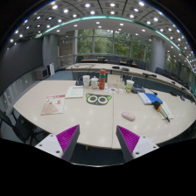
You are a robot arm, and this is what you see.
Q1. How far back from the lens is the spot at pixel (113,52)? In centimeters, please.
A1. 452.7 cm

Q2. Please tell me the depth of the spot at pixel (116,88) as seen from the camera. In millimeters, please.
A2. 923 mm

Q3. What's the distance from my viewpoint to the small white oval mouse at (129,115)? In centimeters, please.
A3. 50.6 cm

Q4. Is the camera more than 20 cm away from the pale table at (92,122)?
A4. yes

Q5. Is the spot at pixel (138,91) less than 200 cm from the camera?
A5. yes

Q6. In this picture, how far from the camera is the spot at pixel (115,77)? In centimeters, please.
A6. 96.6 cm

